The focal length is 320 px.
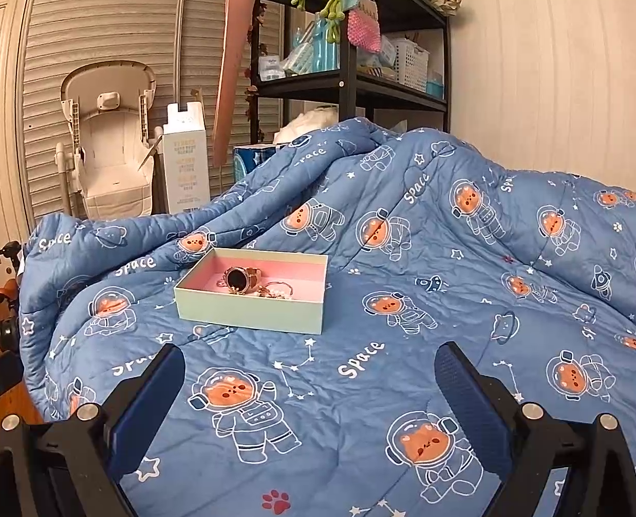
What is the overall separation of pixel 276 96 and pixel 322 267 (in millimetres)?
916

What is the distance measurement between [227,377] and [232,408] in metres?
0.044

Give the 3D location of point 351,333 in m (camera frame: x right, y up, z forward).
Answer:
(0.044, -0.098, 0.401)

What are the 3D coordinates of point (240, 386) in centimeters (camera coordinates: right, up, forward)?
(-7.9, -13.3, 30.2)

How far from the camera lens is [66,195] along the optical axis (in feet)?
3.461

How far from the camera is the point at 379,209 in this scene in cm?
57.2

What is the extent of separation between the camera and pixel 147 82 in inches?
47.29

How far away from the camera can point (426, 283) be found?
1.718 ft

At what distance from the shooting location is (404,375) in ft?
1.072

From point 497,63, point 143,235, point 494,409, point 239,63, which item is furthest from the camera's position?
point 497,63

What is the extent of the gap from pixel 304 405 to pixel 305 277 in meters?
0.270

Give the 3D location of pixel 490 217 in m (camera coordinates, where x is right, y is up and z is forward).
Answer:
(0.334, 0.077, 0.541)

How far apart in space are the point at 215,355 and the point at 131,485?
19.0cm

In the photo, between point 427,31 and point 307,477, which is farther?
point 427,31

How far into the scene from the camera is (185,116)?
0.707 metres

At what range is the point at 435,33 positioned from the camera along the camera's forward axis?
120.4cm

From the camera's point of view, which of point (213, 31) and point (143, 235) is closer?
point (143, 235)

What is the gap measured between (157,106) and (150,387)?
5.661 ft

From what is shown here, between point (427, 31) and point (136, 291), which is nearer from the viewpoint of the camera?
point (136, 291)

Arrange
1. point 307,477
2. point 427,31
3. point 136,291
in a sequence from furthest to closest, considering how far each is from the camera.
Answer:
point 427,31 > point 136,291 > point 307,477

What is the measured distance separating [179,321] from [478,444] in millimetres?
400

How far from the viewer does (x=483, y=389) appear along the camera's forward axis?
77 millimetres

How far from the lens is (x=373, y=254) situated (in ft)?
1.876
